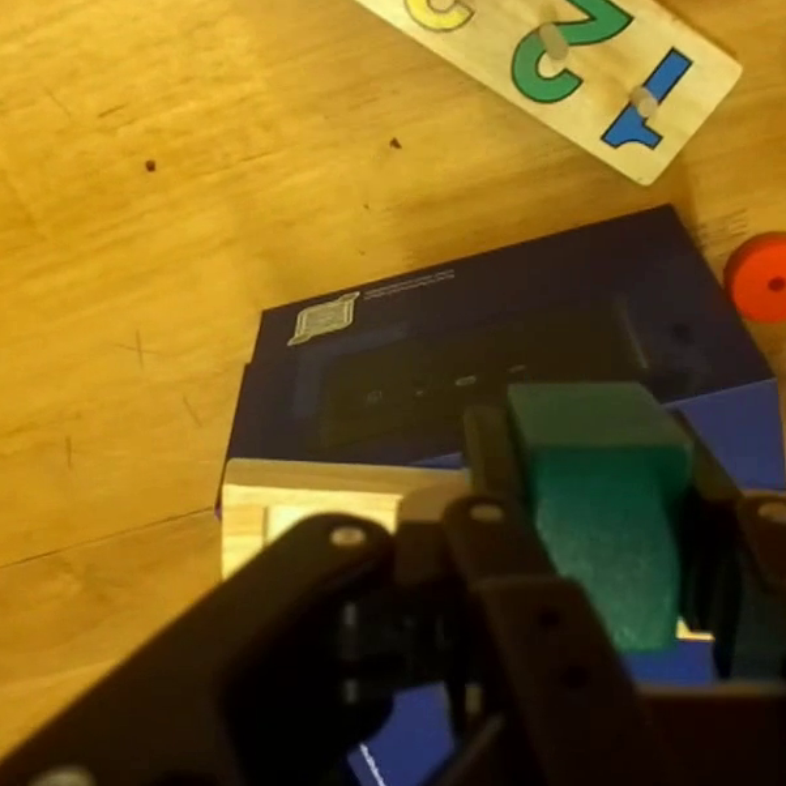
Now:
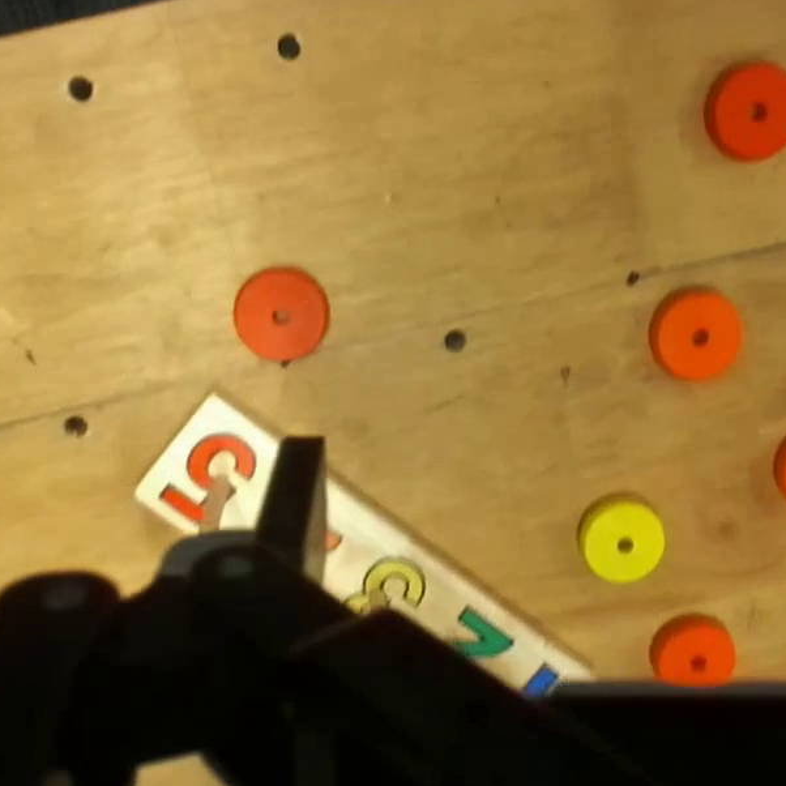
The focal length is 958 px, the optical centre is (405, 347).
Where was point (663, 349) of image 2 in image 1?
out of view
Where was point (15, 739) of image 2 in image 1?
on the gripper
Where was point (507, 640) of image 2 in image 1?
[623, 16]
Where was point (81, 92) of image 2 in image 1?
out of view
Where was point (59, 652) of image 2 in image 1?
on the gripper
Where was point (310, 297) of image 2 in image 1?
out of view
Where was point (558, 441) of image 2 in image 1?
out of view
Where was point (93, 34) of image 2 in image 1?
out of view
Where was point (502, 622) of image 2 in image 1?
out of view
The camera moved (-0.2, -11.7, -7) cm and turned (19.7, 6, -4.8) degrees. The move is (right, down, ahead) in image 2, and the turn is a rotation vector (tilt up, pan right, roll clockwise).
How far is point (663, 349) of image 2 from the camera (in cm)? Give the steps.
Match in image 1: out of view, so can't triangulate
Estimated depth ~ 39.3 cm
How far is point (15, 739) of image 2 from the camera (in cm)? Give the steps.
Match in image 1: it moves with the camera, so can't triangulate
Estimated depth ~ 8.6 cm
